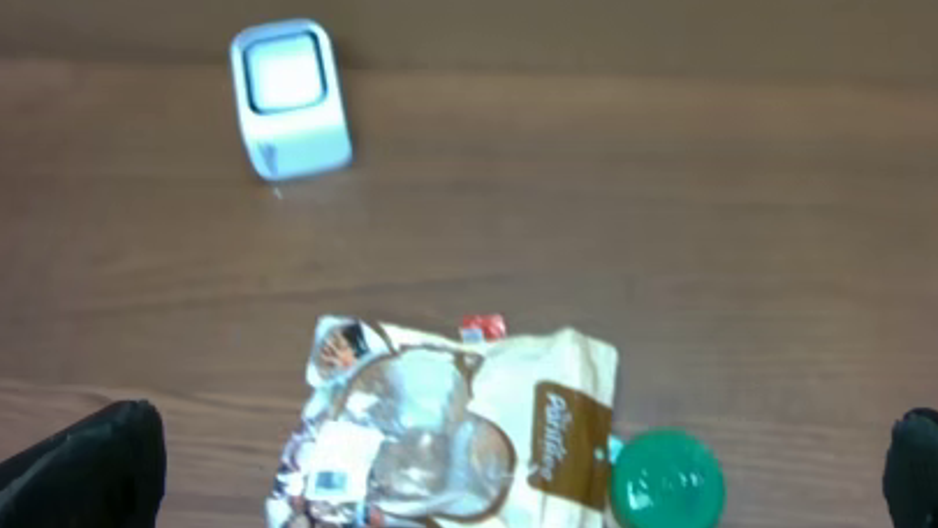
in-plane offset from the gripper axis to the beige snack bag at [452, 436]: 5 centimeters to the left, 30 centimeters down.
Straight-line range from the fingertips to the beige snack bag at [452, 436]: 43 centimeters.
